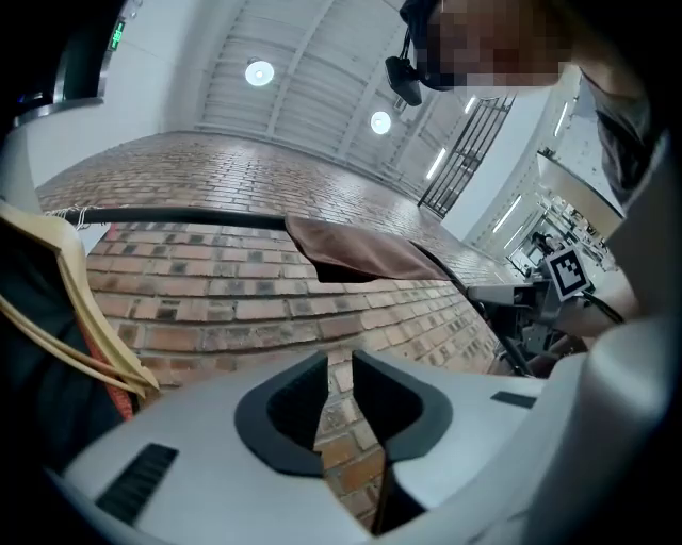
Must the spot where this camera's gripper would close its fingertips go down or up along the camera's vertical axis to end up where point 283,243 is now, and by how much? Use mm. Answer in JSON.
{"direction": "up", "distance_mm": 141}

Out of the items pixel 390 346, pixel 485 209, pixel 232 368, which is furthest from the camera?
pixel 485 209

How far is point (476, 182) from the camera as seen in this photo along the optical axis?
2.403m

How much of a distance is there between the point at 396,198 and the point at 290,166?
2.116 metres

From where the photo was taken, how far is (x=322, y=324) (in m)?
0.374

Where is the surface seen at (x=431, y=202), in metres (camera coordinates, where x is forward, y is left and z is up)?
(3.551, -2.276, 1.650)

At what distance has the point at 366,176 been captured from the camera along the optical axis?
12.756 feet

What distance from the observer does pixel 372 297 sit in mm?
519

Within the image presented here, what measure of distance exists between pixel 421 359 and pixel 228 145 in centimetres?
264.1

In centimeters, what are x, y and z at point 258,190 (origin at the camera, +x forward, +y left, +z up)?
(76.4, 44.0, 42.5)

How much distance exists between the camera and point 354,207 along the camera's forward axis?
117.4 cm

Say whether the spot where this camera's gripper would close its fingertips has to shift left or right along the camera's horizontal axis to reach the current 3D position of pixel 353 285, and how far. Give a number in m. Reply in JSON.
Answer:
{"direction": "right", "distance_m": 0.035}

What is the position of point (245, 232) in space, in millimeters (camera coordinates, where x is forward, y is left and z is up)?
(490, 317, 121)

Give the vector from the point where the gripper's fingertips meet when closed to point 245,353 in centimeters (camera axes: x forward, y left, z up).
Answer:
(14.4, 18.4, -10.6)

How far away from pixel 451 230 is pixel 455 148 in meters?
2.015

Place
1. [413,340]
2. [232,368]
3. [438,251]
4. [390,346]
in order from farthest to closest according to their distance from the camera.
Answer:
1. [438,251]
2. [413,340]
3. [390,346]
4. [232,368]

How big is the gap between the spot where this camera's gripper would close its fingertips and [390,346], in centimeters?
35.9

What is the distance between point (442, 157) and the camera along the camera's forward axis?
446.6 cm

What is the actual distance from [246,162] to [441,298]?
5.593 feet

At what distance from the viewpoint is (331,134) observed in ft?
11.466

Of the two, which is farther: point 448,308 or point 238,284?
point 448,308

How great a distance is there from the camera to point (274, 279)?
40.9cm

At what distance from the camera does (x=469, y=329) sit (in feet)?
2.080

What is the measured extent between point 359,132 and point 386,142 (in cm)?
94.3

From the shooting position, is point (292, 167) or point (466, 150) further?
point (466, 150)

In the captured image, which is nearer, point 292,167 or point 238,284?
point 238,284

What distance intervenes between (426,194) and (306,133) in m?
3.364
